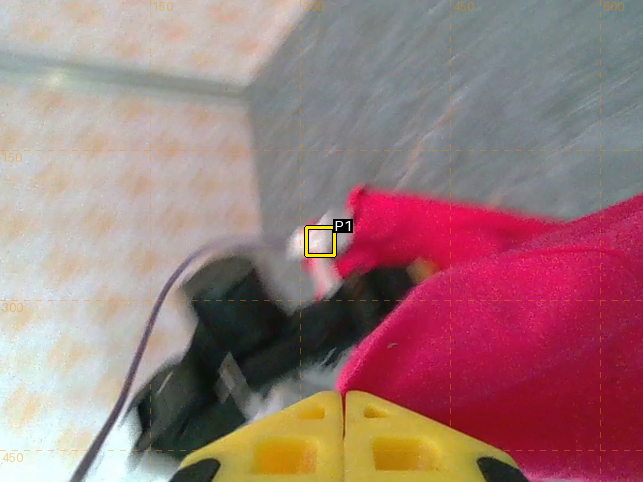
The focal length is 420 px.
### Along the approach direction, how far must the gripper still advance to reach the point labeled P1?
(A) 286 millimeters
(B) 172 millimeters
A

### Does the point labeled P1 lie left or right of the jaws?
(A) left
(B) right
A

